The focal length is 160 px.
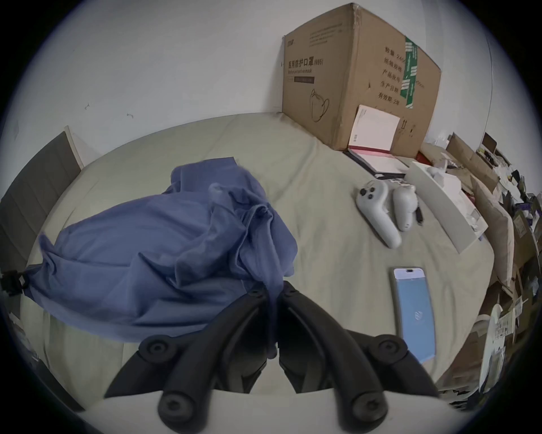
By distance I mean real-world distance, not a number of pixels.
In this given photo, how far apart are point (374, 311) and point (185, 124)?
1.020 m

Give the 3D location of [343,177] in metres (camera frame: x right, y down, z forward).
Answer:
(0.164, -0.089, 0.331)

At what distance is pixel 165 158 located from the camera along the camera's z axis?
0.399 m

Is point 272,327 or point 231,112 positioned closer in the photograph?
point 272,327

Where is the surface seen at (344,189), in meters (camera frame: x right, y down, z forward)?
(0.148, -0.055, 0.299)

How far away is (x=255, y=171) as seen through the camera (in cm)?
33.2

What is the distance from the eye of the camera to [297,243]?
21.2 cm

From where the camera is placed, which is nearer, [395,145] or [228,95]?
[395,145]

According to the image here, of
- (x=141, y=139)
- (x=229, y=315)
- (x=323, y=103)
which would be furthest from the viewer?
(x=141, y=139)

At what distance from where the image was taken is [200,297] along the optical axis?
0.147 metres

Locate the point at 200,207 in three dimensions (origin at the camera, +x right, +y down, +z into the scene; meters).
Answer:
(-0.101, -0.014, 0.213)

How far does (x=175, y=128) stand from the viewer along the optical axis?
669 millimetres

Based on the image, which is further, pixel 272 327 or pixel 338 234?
pixel 338 234

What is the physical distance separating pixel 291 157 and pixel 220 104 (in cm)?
68.7

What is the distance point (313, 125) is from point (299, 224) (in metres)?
0.484

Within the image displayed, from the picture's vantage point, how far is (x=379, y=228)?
22.1cm

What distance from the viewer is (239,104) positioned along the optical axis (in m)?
0.762

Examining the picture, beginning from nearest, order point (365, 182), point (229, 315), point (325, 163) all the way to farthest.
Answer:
point (229, 315)
point (365, 182)
point (325, 163)

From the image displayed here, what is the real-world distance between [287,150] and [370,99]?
308mm

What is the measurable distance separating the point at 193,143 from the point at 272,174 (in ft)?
1.126

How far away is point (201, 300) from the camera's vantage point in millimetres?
146

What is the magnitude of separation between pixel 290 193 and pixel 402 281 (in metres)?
0.232

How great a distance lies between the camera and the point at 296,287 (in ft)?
0.560
